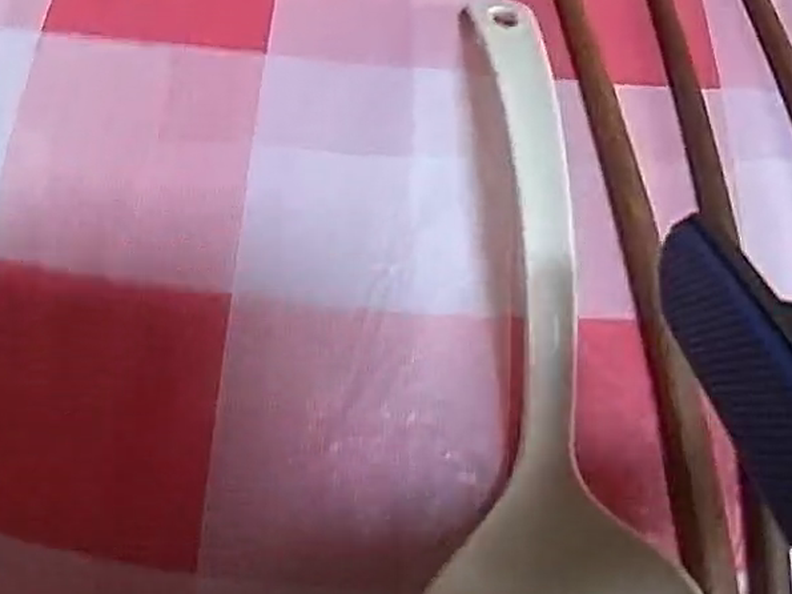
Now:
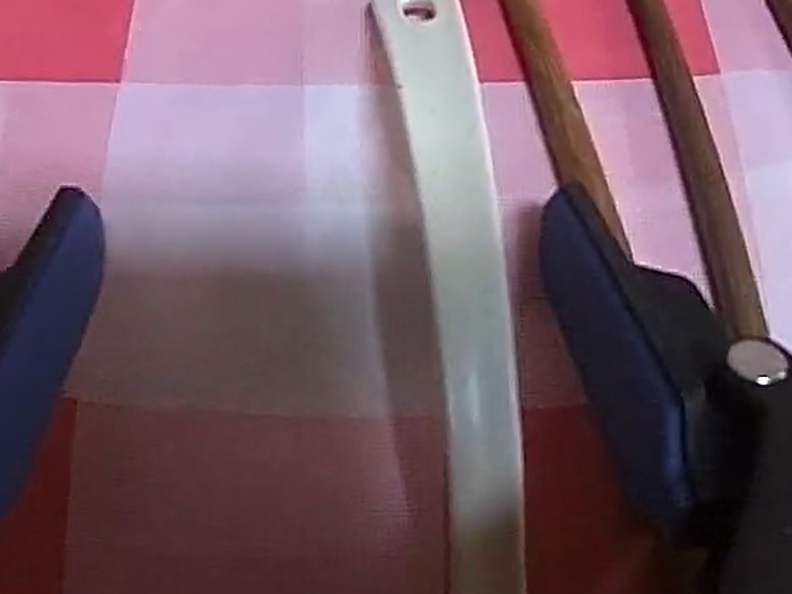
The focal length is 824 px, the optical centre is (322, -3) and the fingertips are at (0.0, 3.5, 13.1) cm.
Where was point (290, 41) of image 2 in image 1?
[401, 33]
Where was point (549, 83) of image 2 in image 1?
[596, 83]
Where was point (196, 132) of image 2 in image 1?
[327, 97]
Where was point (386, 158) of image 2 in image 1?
[475, 127]
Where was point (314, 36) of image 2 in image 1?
[419, 31]
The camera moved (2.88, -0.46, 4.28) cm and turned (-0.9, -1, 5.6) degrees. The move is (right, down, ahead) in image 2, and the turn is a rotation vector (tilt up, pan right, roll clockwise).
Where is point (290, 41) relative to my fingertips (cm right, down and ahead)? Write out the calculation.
Match in image 1: (401, 33)
Lens distortion: small
With the camera's turn undone = (401, 33) rotated by (0.9, 1, -5.6) degrees = (418, 12)
Shift in x = 418 - 290 = 128 px
Pixels from centre = 418 - 322 = 96 px
Depth = (focal length * move right - pixels from centre * move ahead) / shift = (824 * 2.88 - 96 * 4.28) / 128 = (2373.12 - 410.88) / 128 = 1962.24 / 128 = 15.3 cm
Right of the camera = (x - centre x) * depth / focal length = (290 - 322) * 15.3 / 824 = -0.6 cm
Down from the camera = (y - centre y) * depth / focal length = (41 - (-3)) * 15.3 / 824 = 0.8 cm
From the fingertips = (right, down, depth) - fingertips = (-0.6, 0.8, 15.3) - (0.0, 3.5, 13.1) = (-0.6, -2.7, 2.2) cm
Between the fingers? no
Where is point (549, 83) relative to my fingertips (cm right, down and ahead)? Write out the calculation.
Match in image 1: (596, 83)
Lens distortion: too large to triangulate
Estimated depth ≈ 14.1 cm
Right of the camera = (x - centre x) * depth / focal length = (549 - 322) * 14.1 / 824 = 3.9 cm
Down from the camera = (y - centre y) * depth / focal length = (83 - (-3)) * 14.1 / 824 = 1.5 cm
From the fingertips = (right, down, depth) - fingertips = (3.9, 1.5, 14.1) - (0.0, 3.5, 13.1) = (3.9, -2.0, 1.0) cm
Between the fingers? maybe
